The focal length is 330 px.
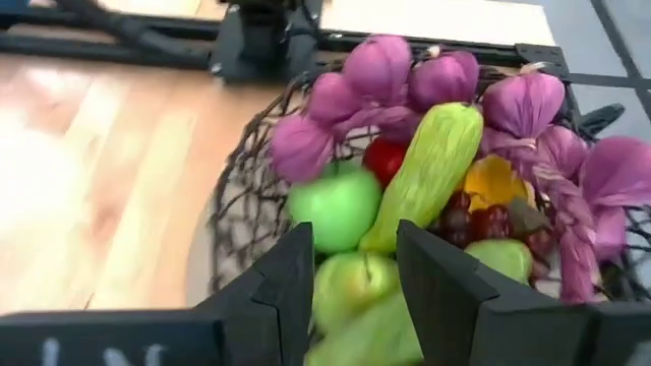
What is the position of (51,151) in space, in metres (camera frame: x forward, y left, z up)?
(0.356, 0.302, 0.036)

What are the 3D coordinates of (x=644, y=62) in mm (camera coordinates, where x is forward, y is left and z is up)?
(1565, -1534, 588)

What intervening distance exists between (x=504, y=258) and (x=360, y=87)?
0.145 m

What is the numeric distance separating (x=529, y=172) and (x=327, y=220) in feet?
0.491

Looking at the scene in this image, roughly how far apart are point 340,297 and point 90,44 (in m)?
0.442

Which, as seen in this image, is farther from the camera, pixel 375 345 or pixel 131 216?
pixel 131 216

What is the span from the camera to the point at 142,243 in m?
0.315

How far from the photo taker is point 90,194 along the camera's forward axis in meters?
0.335

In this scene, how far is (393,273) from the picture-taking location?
21.5cm

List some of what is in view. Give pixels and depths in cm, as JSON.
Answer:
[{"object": "green apple", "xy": [350, 288], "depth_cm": 21.8}]

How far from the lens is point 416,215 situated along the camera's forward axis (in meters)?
0.225

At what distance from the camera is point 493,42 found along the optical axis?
44.9 cm

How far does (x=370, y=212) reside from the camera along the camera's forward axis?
0.825 ft

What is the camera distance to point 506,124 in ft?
0.767

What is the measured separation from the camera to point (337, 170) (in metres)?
0.262

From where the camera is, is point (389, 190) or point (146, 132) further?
point (146, 132)

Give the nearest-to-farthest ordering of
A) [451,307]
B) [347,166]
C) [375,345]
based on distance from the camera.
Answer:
[451,307]
[375,345]
[347,166]

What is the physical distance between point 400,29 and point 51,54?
457mm
